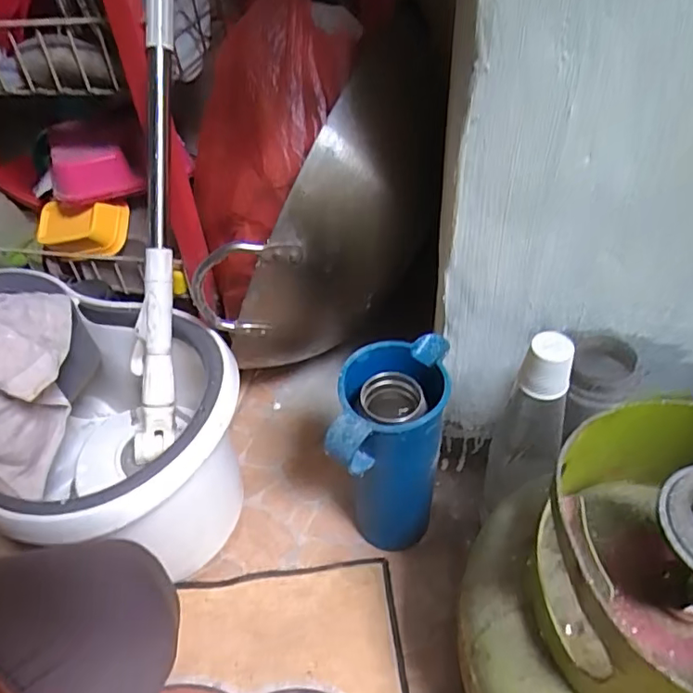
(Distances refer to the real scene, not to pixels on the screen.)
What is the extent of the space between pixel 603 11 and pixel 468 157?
116 millimetres

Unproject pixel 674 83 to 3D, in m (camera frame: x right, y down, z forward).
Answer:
(0.206, -0.166, 0.351)

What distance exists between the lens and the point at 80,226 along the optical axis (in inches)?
27.25

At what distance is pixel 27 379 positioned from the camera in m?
0.467

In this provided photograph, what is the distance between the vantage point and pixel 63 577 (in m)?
0.331

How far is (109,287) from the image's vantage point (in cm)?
75.6

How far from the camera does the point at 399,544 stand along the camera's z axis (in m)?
0.590

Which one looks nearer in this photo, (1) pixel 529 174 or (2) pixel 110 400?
(1) pixel 529 174

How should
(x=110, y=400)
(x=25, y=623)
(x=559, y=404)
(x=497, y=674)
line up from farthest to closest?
(x=110, y=400), (x=559, y=404), (x=497, y=674), (x=25, y=623)

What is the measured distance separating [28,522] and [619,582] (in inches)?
16.63

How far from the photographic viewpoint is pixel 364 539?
603 mm

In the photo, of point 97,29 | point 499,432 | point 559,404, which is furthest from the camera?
point 97,29

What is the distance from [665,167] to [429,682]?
46.6 cm

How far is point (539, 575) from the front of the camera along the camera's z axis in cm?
37.7

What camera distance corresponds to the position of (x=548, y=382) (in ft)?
1.370

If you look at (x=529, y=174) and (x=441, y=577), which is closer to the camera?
(x=529, y=174)

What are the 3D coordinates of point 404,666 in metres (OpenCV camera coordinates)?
(0.053, 0.294, 0.517)

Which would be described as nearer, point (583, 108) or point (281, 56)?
point (583, 108)

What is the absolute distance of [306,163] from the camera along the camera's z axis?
480 millimetres

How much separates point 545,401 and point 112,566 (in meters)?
0.327

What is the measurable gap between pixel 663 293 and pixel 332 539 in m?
0.401

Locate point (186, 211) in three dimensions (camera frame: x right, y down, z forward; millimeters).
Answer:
(-198, -167, 675)

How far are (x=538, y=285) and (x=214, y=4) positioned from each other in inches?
23.91
